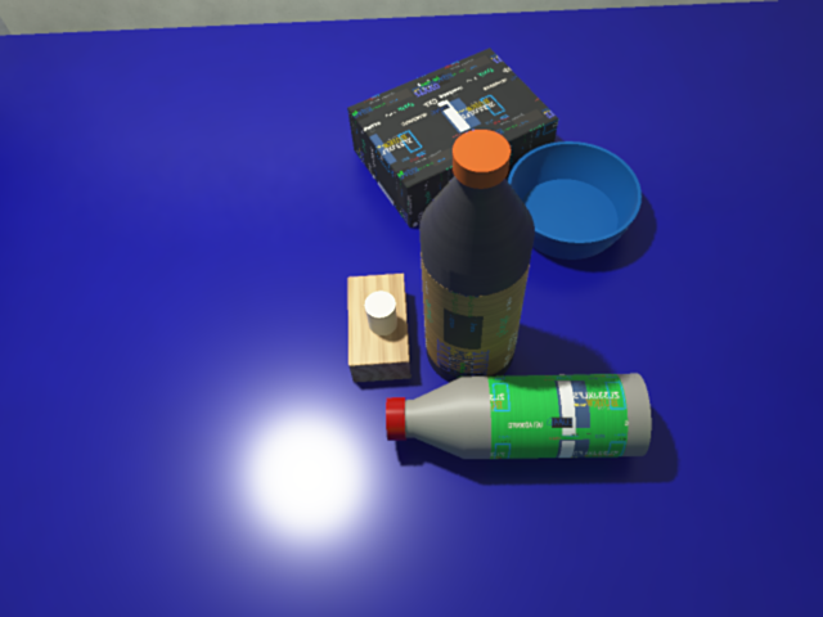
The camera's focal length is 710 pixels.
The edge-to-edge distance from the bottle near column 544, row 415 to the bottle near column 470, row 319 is 0.8 cm.
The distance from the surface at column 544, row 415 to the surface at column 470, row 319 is 8.2 cm.
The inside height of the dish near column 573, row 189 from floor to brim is 3.5 cm.
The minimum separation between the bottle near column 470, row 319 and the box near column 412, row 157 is 9.3 cm.
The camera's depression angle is 59 deg.
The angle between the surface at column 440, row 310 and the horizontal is 90 deg.
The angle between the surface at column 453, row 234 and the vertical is 26 deg.
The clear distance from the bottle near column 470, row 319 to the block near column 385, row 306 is 1.3 cm.
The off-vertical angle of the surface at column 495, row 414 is 71 deg.
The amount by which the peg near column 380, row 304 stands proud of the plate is 2.7 cm.
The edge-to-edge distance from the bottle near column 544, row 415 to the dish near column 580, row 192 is 11.4 cm.
